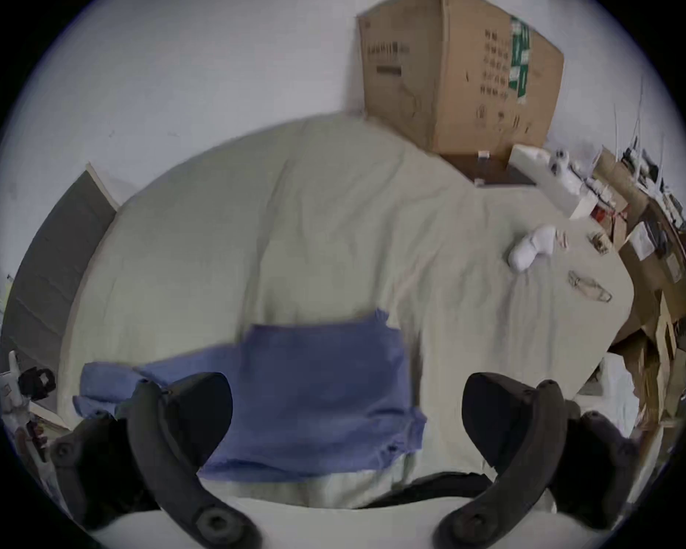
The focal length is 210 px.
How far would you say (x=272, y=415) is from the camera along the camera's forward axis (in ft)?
0.601

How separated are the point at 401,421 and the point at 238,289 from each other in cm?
27.1

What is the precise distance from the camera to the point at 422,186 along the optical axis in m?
0.383

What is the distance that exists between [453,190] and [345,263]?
0.289 metres

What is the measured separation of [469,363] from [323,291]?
0.203 metres

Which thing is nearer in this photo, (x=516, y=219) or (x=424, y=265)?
(x=424, y=265)

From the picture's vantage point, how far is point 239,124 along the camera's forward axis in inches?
28.61

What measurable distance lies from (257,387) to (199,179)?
2.236 ft

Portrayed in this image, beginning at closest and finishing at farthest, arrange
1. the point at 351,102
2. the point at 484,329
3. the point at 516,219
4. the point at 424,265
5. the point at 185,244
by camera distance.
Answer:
the point at 484,329
the point at 424,265
the point at 516,219
the point at 185,244
the point at 351,102

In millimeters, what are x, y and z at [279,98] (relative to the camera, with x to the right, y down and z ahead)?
(-284, -783, 686)

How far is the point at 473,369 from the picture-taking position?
19.5cm

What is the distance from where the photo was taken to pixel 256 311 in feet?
0.862

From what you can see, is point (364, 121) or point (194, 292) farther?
point (364, 121)

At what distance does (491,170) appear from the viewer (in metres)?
0.433

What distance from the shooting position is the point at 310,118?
0.764 m

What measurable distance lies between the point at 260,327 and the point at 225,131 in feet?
3.234

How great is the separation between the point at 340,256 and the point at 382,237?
0.072 m

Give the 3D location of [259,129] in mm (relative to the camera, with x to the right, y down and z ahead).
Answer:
(-389, -672, 774)

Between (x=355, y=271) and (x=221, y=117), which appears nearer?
(x=355, y=271)

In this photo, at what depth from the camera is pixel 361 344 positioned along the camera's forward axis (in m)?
0.221

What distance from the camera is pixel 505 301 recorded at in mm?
236

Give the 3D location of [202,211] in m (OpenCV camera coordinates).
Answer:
(-0.341, -0.153, 0.420)

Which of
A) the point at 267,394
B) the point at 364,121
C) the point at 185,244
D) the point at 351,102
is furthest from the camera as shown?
the point at 351,102
